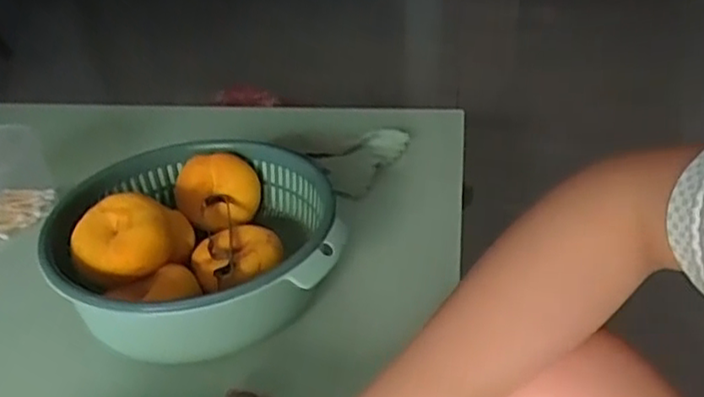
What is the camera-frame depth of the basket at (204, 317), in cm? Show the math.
Edge pixels: (37, 248), (344, 248)
Real span across the line of sight ≈ 25.4 cm
Span in the image = 344 - 37 = 307 px
Focal length ≈ 670 px
Depth = focal length × real span / span in the image = 670 × 25.4 / 307 = 55.4 cm
